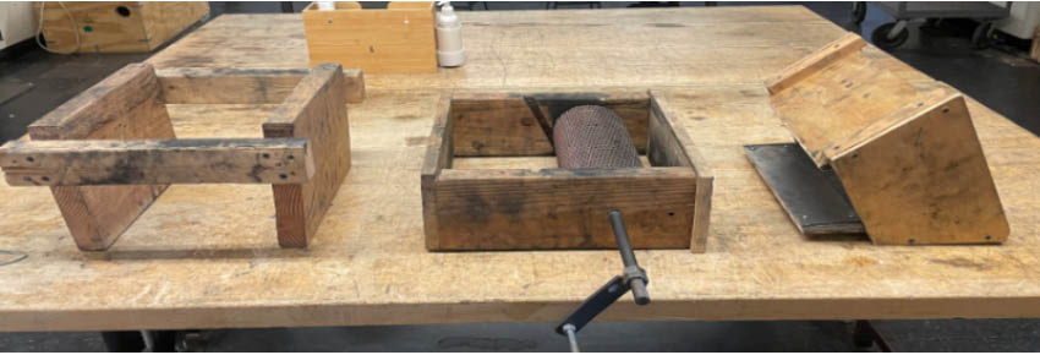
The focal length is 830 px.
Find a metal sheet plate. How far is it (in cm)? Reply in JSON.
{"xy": [805, 190], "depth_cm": 132.8}
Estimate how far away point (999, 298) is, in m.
1.08
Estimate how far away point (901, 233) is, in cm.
118.7
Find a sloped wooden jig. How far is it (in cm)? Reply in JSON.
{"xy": [891, 148], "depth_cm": 112.1}
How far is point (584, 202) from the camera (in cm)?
115.1
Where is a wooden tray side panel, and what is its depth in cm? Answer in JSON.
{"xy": [562, 207], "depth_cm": 115.5}
